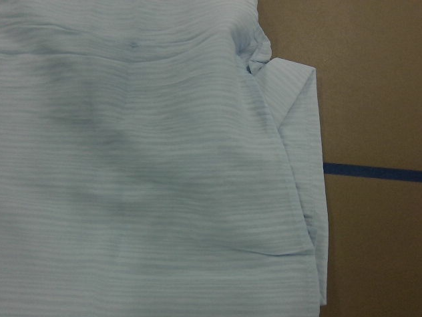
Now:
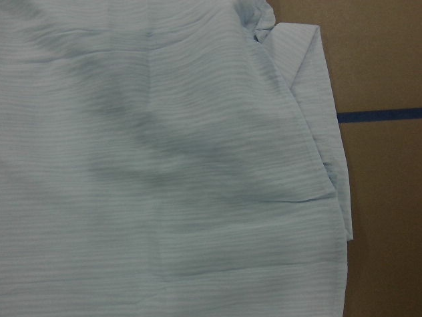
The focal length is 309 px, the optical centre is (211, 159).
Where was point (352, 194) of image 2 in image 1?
[330, 253]
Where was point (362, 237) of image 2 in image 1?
[335, 303]
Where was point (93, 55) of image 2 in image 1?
[67, 57]
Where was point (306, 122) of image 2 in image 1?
[291, 167]
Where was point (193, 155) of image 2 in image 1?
[163, 186]
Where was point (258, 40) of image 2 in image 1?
[250, 72]
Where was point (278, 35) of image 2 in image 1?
[273, 71]
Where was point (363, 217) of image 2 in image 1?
[339, 280]
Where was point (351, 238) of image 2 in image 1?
[324, 303]
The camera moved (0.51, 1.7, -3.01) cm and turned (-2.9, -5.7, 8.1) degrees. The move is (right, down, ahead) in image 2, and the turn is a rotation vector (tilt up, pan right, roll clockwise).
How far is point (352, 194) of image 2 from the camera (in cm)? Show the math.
Same point in image 1: (330, 253)
Lens distortion: small
Without the rotation = (330, 253) rotated by (2.9, 5.7, -8.1) degrees = (377, 220)
Shift in y = 220 − 194 = 26 px
Pixels from centre = 220 − 159 = 61 px
Depth = (focal length × move down − pixels from centre × move ahead) / shift = (309 × 1.7 − 61 × (-3.01)) / 26 = (525.3 − (-183.61)) / 26 = 708.91 / 26 = 27.3 cm
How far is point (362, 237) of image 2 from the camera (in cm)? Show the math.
Same point in image 1: (335, 303)
Lens distortion: small
Without the rotation = (335, 303) rotated by (2.9, 5.7, -8.1) degrees = (388, 270)
Shift in y = 270 − 237 = 33 px
Pixels from centre = 270 − 159 = 111 px
Depth = (focal length × move down − pixels from centre × move ahead) / shift = (309 × 1.7 − 111 × (-3.01)) / 33 = (525.3 − (-334.11)) / 33 = 859.41 / 33 = 26.0 cm
